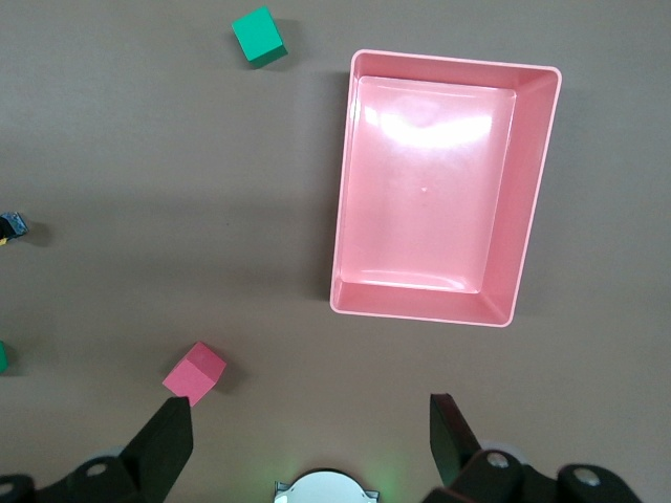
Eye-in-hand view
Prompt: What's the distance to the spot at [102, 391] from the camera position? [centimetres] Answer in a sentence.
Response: Relative to the camera, the spot at [102, 391] sits at a depth of 68.8 cm.

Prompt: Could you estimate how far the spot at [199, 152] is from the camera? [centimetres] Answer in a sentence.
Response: The distance between the lens and the spot at [199, 152] is 58.4 cm.

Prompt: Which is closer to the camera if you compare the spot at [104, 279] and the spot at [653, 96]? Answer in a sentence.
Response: In the depth comparison of the spot at [104, 279] and the spot at [653, 96], the closer one is the spot at [653, 96].

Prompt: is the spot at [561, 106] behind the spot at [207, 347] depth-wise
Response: nope

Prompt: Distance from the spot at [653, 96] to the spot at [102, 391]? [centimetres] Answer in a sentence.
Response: The straight-line distance between the spot at [102, 391] and the spot at [653, 96] is 95.7 cm.

